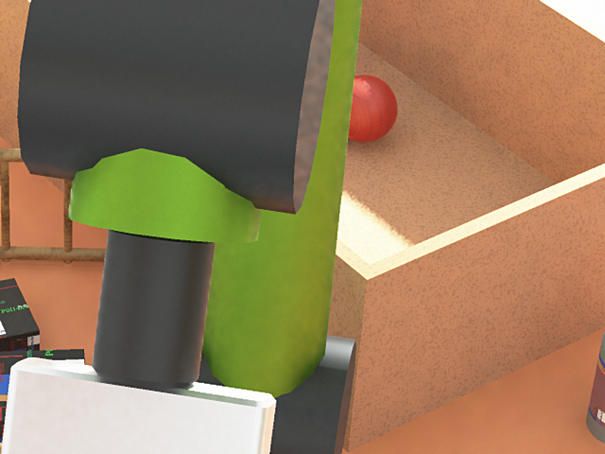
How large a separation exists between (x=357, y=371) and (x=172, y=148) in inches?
28.72

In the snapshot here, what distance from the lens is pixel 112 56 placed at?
88.0cm

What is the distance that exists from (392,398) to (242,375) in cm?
27.9

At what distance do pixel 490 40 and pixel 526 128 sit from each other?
88 mm

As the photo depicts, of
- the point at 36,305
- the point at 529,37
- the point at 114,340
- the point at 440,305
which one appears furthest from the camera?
the point at 529,37

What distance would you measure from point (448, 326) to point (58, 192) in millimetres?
428

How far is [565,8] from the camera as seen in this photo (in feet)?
6.173

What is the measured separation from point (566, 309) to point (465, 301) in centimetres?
13.5

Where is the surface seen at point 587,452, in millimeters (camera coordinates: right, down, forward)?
(224, 177, 1668)

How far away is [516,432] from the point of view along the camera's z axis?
1681 millimetres

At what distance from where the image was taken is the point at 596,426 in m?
1.677

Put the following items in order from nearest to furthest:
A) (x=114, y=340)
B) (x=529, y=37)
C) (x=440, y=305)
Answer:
(x=114, y=340)
(x=440, y=305)
(x=529, y=37)

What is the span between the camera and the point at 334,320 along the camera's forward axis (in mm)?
1602

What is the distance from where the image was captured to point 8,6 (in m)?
1.860

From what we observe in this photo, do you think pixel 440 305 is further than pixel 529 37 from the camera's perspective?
No

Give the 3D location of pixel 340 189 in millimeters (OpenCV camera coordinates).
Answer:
(24, -24, 1349)

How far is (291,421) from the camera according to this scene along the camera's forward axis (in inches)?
55.21

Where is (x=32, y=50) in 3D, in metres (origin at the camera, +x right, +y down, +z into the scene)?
(-0.112, -0.073, 0.883)

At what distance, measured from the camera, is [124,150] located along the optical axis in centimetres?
89.7

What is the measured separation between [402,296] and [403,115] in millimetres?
471

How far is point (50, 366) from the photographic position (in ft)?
3.098

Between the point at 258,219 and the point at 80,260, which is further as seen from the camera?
the point at 80,260
